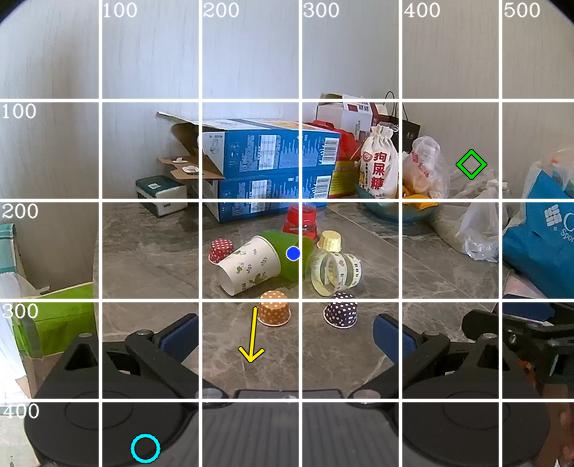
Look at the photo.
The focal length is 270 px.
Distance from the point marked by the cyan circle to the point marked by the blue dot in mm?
About 364 mm.
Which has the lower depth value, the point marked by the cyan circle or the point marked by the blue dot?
The point marked by the cyan circle is the nearer one.
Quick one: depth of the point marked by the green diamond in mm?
Maybe 630 mm.
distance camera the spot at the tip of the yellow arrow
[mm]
Estimated at 295 mm.
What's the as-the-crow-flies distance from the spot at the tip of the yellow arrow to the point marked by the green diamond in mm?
approx 791 mm
